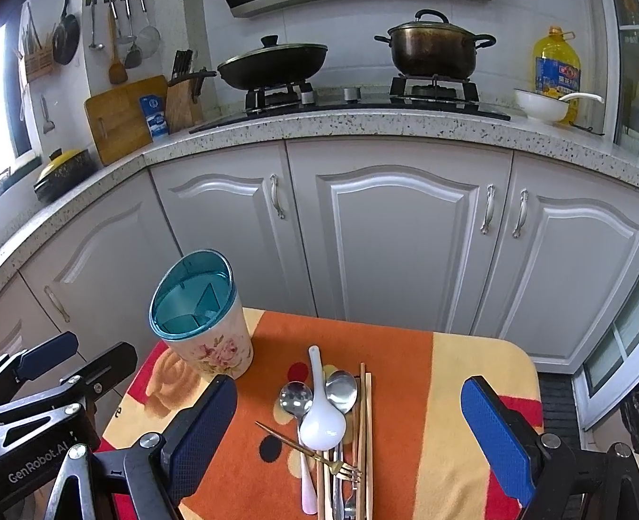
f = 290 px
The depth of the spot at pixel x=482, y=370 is 313 millimeters.
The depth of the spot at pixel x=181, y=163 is 670 millimeters.
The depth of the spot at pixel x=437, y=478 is 218 millimeters.
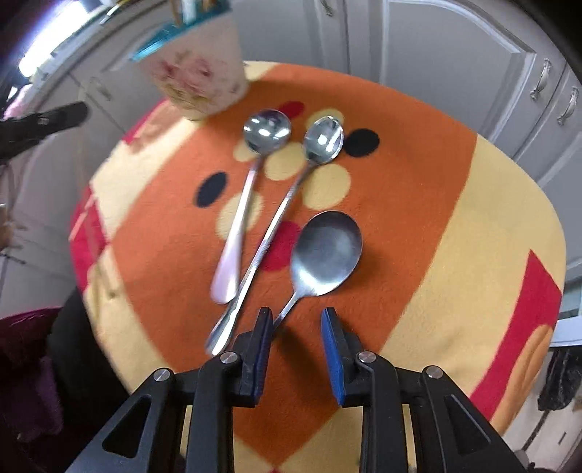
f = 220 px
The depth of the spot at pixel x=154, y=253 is 164 millimeters.
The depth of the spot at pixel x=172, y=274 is 154 millimeters.
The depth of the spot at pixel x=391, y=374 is 66 millimeters.
